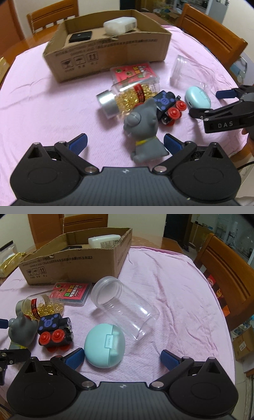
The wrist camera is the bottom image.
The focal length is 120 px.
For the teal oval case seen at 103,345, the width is 5.0 centimeters.
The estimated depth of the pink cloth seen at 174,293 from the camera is 20.6 centimeters.
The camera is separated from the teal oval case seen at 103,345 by 13.2 centimeters.
